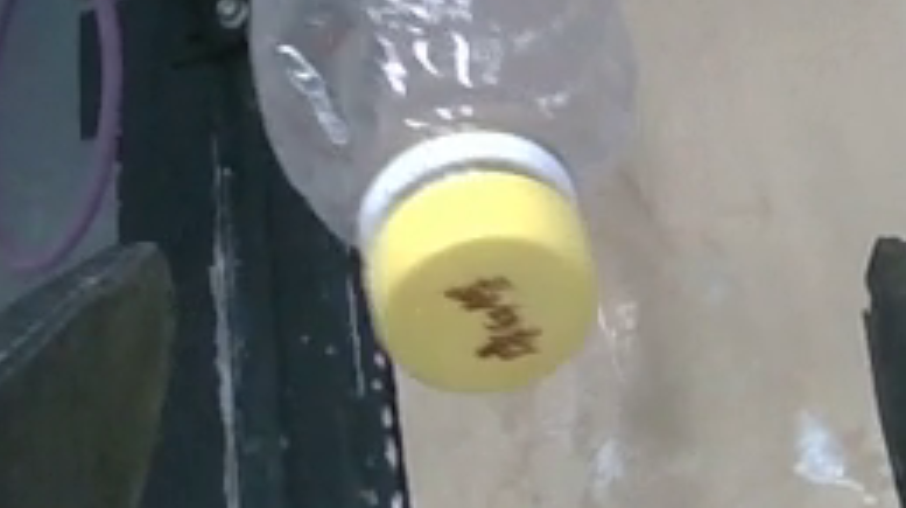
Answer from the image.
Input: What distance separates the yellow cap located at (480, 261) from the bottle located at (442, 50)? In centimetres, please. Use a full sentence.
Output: In the real scene, the yellow cap located at (480, 261) and the bottle located at (442, 50) are separated by 3.7 centimetres, point to point.
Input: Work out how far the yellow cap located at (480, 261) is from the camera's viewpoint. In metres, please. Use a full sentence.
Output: From where the picture was taken, the yellow cap located at (480, 261) is about 0.173 metres away.
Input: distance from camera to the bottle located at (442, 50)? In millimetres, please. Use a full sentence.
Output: Along the camera's viewing axis, the bottle located at (442, 50) is 197 millimetres out.
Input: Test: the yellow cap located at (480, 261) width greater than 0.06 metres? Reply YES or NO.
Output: NO
